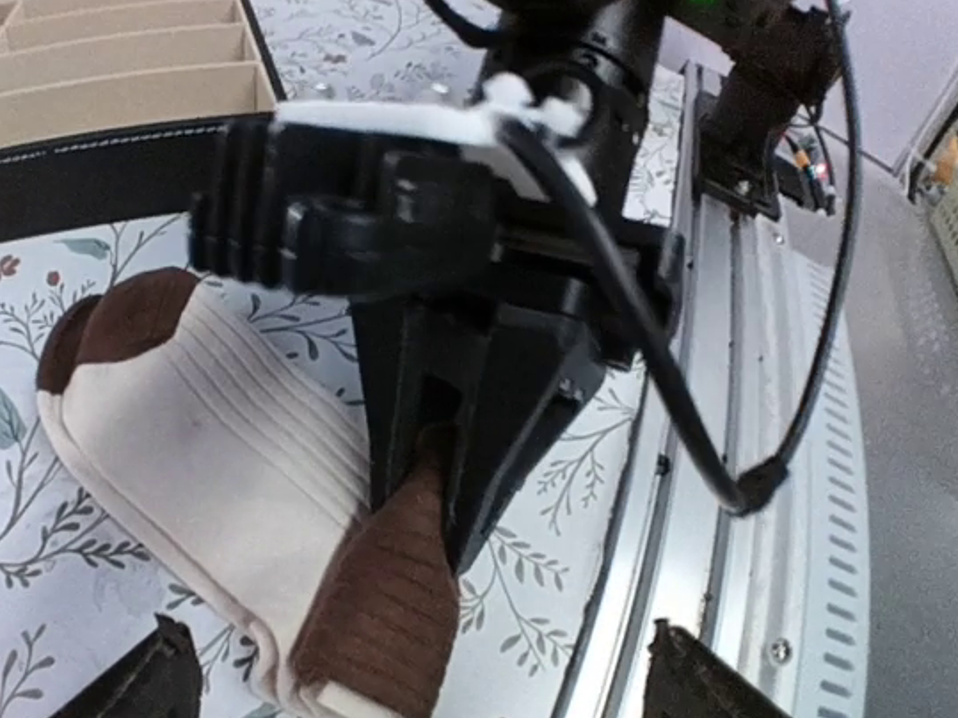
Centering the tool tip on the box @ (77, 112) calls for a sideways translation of eighteen centimetres to the left.
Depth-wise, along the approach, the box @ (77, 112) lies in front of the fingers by twenty-three centimetres.
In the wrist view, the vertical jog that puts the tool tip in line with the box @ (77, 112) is nine centimetres up.
